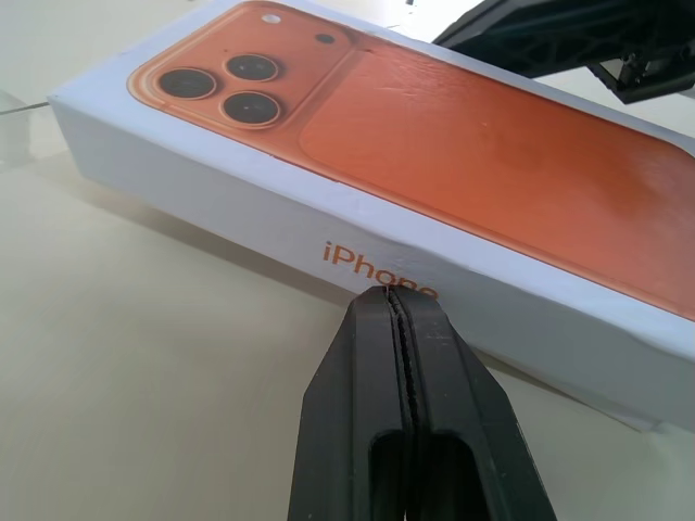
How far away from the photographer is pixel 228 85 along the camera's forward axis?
11.2cm

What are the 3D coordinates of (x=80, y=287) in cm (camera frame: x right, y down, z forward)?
(-7.4, 0.7, 11.6)

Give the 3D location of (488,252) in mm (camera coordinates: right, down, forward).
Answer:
(28, -2, 89)

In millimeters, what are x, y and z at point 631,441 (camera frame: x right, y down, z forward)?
(78, 50, 118)

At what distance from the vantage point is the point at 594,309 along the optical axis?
8.3 cm

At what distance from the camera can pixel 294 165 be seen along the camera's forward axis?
0.10 meters

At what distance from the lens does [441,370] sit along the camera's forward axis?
0.07 metres

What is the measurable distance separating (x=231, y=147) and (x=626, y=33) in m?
0.13

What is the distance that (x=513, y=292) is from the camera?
0.09m

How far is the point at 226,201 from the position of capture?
0.10 m

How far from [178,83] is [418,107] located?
0.06 metres

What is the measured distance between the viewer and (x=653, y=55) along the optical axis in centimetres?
14.0

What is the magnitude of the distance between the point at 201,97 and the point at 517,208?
81 mm

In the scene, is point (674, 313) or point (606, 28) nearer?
point (674, 313)

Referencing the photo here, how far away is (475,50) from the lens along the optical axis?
14.5cm

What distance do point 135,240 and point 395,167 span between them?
8.3 centimetres

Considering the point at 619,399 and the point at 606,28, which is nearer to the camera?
the point at 619,399

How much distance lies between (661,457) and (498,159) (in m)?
0.09

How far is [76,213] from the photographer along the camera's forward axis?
134 millimetres

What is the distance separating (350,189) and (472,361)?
0.04 m

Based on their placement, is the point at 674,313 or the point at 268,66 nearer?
the point at 674,313
